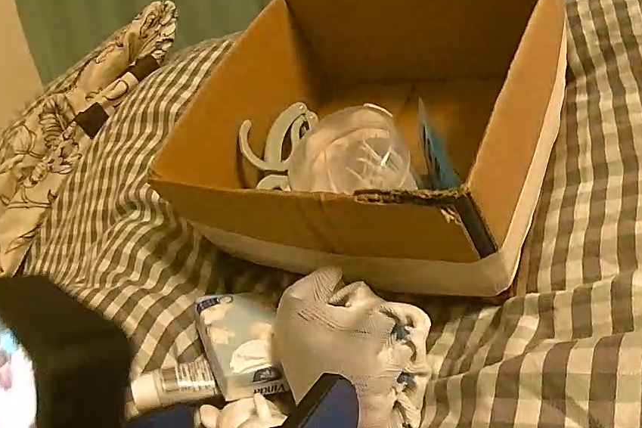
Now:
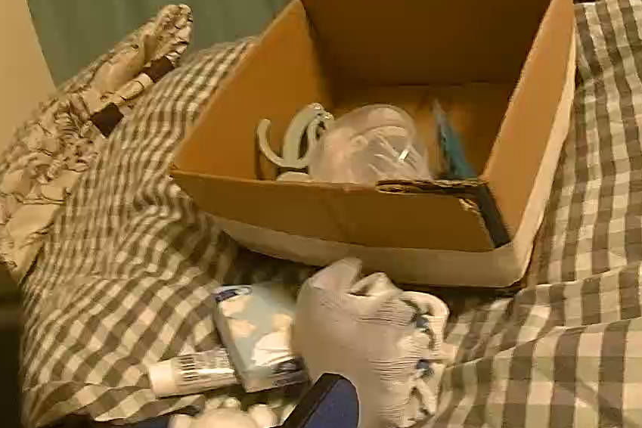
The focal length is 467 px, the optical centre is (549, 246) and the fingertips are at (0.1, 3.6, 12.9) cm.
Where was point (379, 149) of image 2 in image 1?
[361, 153]
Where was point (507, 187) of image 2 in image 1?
[491, 195]
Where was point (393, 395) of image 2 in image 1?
[374, 410]
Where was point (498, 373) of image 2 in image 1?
[484, 389]
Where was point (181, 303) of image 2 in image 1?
[162, 313]
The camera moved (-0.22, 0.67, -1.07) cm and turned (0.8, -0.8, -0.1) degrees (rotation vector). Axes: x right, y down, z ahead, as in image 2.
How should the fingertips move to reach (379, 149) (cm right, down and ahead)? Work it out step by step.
Same point in image 1: (361, 153)
Lens distortion: too large to triangulate
Estimated depth ≈ 22.8 cm
Right of the camera ≈ -8.8 cm
Down from the camera ≈ -5.0 cm
Offset = (right, down, depth) - fingertips = (-8.8, -5.0, 22.8) - (0.1, 3.6, 12.9) = (-8.9, -8.6, 9.9) cm
Between the fingers? no
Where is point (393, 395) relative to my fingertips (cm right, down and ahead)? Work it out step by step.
Same point in image 1: (374, 410)
Lens distortion: too large to triangulate
Estimated depth ≈ 18.6 cm
Right of the camera ≈ -6.7 cm
Down from the camera ≈ 6.5 cm
Offset = (right, down, depth) - fingertips = (-6.7, 6.5, 18.6) - (0.1, 3.6, 12.9) = (-6.8, 2.9, 5.7) cm
Between the fingers? no
